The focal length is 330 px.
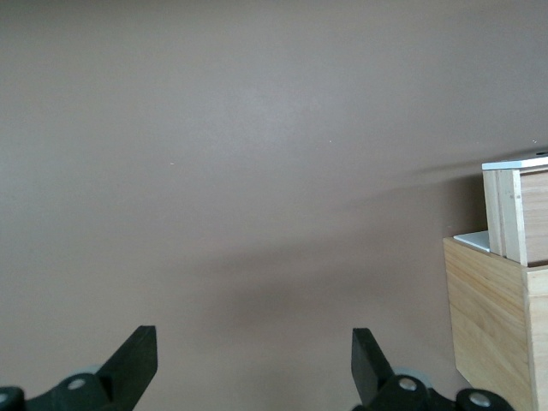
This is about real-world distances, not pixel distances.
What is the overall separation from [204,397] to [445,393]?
458mm

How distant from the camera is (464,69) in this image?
55.6cm

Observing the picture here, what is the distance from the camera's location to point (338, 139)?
568mm

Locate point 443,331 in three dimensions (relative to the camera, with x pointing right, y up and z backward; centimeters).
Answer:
(30.9, -22.8, -61.1)

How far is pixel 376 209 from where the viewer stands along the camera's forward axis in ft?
1.91

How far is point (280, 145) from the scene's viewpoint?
568 millimetres

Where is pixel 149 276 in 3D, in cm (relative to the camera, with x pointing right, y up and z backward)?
(-22.9, -12.2, -59.4)

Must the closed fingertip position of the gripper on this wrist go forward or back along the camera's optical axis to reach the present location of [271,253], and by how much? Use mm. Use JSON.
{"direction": "forward", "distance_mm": 426}

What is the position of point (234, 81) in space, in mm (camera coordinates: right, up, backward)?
(-71, 213, -554)

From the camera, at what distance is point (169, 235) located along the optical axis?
58.5cm

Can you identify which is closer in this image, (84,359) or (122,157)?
(122,157)

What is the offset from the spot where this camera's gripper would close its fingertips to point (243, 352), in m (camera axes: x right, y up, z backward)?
(-0.051, -0.203, -0.448)

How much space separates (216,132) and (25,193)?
35.1 centimetres

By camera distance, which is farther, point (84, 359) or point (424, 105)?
point (84, 359)

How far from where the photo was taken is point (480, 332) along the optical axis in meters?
0.51

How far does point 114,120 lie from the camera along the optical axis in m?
0.56

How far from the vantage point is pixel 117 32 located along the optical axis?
0.54 metres

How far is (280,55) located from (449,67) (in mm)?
285

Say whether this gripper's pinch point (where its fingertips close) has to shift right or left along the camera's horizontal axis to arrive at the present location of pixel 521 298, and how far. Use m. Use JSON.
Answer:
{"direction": "right", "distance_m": 0.314}

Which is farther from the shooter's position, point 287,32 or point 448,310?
point 448,310

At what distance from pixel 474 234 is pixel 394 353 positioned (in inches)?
10.27

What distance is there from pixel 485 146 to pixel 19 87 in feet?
2.62

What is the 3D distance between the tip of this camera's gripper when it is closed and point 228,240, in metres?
0.43

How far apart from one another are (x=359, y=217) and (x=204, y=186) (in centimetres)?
27.6

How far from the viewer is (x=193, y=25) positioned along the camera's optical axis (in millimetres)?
542
